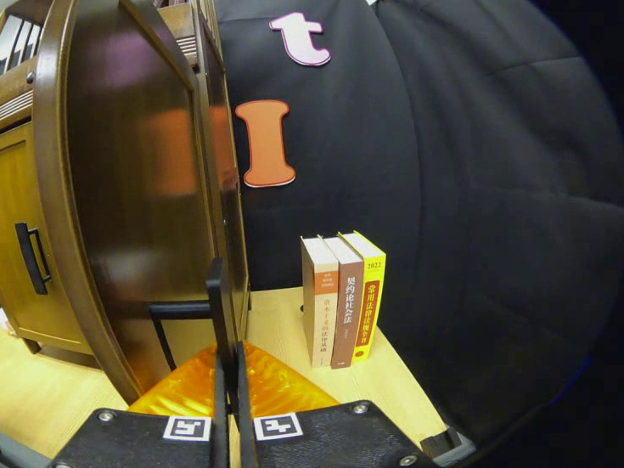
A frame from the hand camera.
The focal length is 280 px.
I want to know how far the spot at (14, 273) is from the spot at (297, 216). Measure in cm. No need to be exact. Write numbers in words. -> eighty-four centimetres
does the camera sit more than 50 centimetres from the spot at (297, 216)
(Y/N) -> Y
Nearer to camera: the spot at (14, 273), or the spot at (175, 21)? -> the spot at (175, 21)
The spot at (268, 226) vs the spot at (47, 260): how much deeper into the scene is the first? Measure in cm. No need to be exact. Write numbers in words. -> sixty-one centimetres
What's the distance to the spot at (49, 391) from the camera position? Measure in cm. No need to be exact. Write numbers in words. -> twenty-eight centimetres
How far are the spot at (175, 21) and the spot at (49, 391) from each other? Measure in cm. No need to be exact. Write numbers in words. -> eighty-six centimetres
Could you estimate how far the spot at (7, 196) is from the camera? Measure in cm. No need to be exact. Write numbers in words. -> twenty-three centimetres
